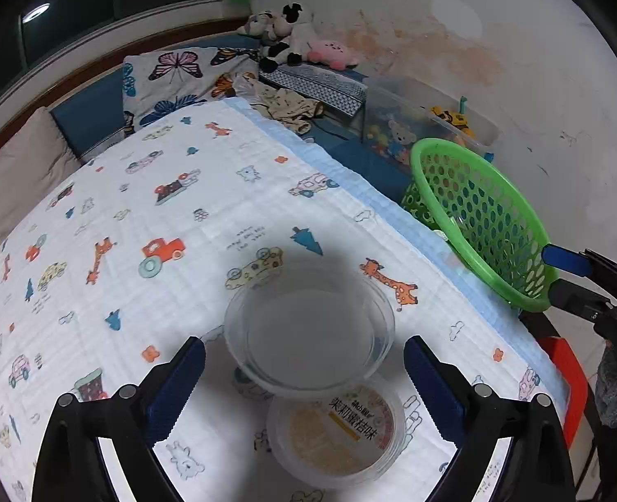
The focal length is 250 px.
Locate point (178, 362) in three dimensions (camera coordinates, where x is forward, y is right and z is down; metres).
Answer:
(0.081, -0.050, 0.042)

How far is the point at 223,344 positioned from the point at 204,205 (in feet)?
0.42

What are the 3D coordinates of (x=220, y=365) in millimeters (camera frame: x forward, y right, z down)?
(142, -56, 73)

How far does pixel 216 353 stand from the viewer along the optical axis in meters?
0.15

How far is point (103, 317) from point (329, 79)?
102.1 cm

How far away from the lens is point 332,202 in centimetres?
22.9

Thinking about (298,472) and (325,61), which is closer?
(298,472)

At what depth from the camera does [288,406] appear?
11.5 centimetres

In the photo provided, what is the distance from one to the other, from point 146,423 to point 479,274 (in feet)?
0.80

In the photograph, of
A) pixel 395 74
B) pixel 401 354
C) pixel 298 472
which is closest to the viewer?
pixel 298 472

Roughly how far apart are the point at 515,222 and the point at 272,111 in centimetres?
85.0

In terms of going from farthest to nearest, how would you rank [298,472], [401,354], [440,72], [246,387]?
1. [440,72]
2. [401,354]
3. [246,387]
4. [298,472]

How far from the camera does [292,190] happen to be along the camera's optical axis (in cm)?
23.4

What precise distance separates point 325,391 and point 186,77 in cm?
106.8

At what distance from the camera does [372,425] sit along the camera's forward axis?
0.10m

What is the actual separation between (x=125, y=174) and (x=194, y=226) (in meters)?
0.15

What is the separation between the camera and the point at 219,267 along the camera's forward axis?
0.597ft

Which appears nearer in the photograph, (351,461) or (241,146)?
(351,461)

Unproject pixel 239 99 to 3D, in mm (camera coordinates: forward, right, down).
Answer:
(355, -112, -253)

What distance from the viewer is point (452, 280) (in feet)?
0.63

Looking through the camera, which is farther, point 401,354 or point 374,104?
point 374,104

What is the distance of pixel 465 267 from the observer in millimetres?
197

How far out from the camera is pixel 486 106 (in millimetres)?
608
